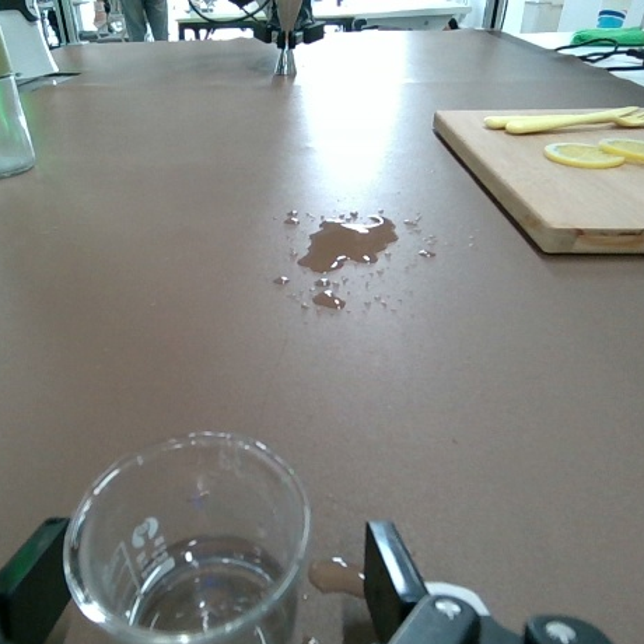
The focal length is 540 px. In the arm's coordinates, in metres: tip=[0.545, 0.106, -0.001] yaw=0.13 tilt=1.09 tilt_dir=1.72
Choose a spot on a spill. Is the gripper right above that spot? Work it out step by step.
Spill: pixel (332, 574)
Where the gripper would land: (224, 535)
Error right in the image ≈ 0.032 m
Error up in the image ≈ -0.008 m
Image right, in the arm's axes = (cos(yaw), sin(yaw)) = (cos(0.13), sin(0.13)) = (0.992, 0.130)
Image up, in the arm's axes = (-sin(yaw), cos(yaw)) = (-0.130, 0.992)
Move = error right × image right + error up × image up = 0.032 × (0.992, 0.130) + (-0.008) × (-0.130, 0.992) = (0.033, -0.004) m
Target = tip + move = (0.545, 0.106) + (0.033, -0.004) = (0.578, 0.102) m
Length of the move = √(0.033² + (-0.004)²) = 0.033 m
Lined up (within 0.02 m)? 0.033 ≥ 0.02, so no
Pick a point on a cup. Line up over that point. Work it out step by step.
Cup: pixel (186, 542)
Where the gripper would land: (224, 535)
Error right in the image ≈ -0.010 m
Error up in the image ≈ -0.005 m
Image right, in the arm's axes = (cos(yaw), sin(yaw)) = (cos(0.13), sin(0.13)) = (0.992, 0.130)
Image up, in the arm's axes = (-sin(yaw), cos(yaw)) = (-0.130, 0.992)
Move = error right × image right + error up × image up = -0.010 × (0.992, 0.130) + (-0.005) × (-0.130, 0.992) = (-0.009, -0.006) m
Target = tip + move = (0.545, 0.106) + (-0.009, -0.006) = (0.536, 0.100) m
Length of the move = √((-0.009)² + (-0.006)²) = 0.011 m
Lined up before the move (within 0.02 m)? 0.011 < 0.02, so yes
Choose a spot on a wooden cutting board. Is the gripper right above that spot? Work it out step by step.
Wooden cutting board: pixel (578, 210)
Where the gripper would land: (224, 535)
Error right in the image ≈ 0.218 m
Error up in the image ≈ 0.223 m
Image right, in the arm's axes = (cos(yaw), sin(yaw)) = (cos(0.13), sin(0.13)) = (0.992, 0.130)
Image up, in the arm's axes = (-sin(yaw), cos(yaw)) = (-0.130, 0.992)
Move = error right × image right + error up × image up = 0.218 × (0.992, 0.130) + 0.223 × (-0.130, 0.992) = (0.187, 0.250) m
Target = tip + move = (0.545, 0.106) + (0.187, 0.250) = (0.732, 0.356) m
Length of the move = √(0.187² + 0.250²) = 0.312 m
Lined up (within 0.02 m)? 0.312 ≥ 0.02, so no
